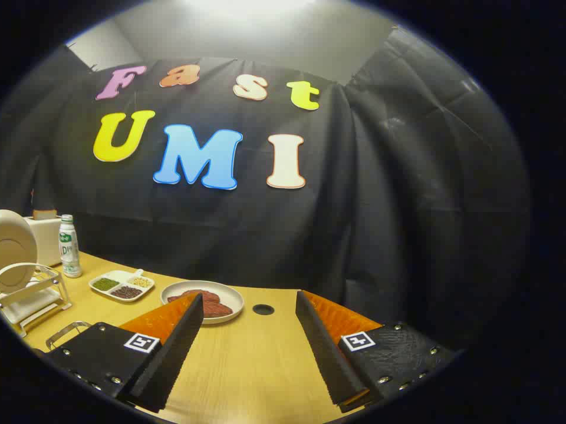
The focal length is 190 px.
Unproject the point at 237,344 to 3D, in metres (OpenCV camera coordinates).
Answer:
(-0.066, 0.255, 0.245)

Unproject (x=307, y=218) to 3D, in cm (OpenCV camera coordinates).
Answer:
(9.8, 2.7, 76.3)

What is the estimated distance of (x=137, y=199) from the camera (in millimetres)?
572

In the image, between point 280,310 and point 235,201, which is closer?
point 280,310

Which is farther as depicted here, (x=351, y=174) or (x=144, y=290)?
(x=351, y=174)

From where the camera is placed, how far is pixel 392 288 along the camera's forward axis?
2.005ft

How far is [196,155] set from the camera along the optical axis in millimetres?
677

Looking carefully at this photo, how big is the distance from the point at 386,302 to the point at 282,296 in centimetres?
46.4

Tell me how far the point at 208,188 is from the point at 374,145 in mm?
761

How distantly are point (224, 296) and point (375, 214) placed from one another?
63.6 cm

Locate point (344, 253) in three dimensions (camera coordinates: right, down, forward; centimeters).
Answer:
(26.1, 19.5, 76.9)

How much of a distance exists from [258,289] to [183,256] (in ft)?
1.07

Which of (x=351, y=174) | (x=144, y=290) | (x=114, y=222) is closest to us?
(x=144, y=290)

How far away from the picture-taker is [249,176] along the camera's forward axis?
74.6 cm

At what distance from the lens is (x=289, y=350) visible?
0.25 metres

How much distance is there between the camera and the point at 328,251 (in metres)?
0.78

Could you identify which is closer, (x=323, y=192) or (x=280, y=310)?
(x=280, y=310)

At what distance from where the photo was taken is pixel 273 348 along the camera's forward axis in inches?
9.79

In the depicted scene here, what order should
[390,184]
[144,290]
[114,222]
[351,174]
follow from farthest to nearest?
[351,174] → [390,184] → [114,222] → [144,290]

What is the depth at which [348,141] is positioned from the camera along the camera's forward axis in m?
0.86

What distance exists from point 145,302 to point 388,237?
2.644ft

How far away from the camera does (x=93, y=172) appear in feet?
1.60

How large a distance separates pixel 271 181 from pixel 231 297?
52.4 cm
